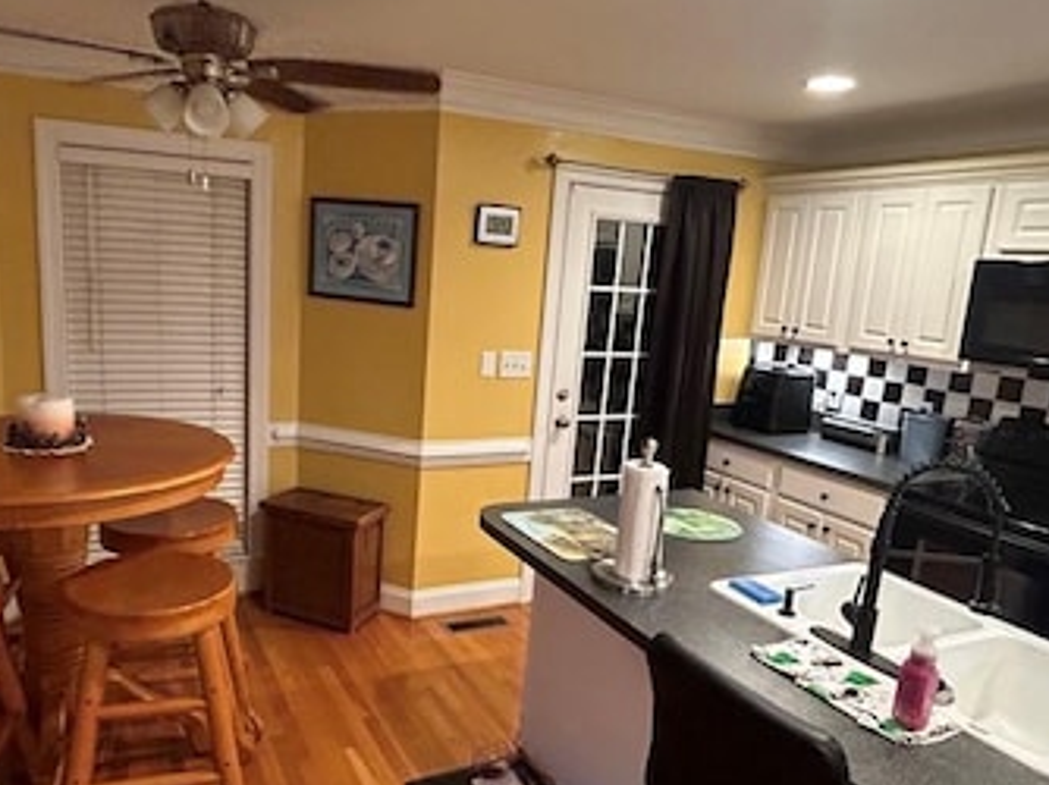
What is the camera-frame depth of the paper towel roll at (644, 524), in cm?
177.4
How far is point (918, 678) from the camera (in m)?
1.260
